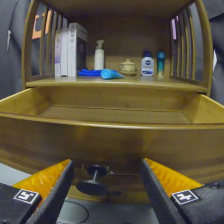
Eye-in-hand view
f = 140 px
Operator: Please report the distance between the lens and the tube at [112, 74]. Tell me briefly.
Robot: Maybe 40.6 cm.
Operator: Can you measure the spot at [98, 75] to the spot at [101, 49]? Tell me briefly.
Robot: 17.7 cm
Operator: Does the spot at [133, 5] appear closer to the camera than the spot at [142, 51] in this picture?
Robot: yes
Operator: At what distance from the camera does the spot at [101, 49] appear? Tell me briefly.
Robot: Approximately 58.5 cm.
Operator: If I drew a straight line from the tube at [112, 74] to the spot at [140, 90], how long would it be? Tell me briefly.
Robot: Best guess: 10.8 cm.
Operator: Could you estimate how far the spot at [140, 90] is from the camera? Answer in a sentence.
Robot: That's 43.4 cm.
